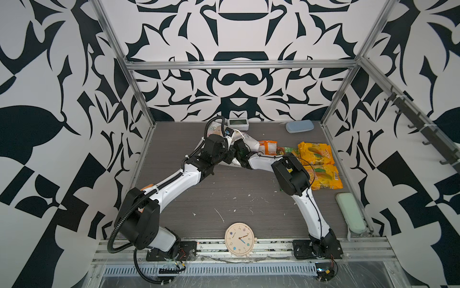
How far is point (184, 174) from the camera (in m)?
0.553
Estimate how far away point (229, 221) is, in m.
0.836
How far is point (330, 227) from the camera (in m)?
0.668
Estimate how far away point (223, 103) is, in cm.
117.0
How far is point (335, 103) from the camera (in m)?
1.131
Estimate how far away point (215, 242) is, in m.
0.785
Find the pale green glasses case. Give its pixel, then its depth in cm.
(354, 217), 81.3 cm
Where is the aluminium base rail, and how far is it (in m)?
(360, 256), 0.738 m
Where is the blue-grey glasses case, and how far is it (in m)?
(291, 127), 1.175 m
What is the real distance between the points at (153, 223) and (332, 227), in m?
0.620
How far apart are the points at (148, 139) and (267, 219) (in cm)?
88.6
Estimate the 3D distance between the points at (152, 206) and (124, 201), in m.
0.078
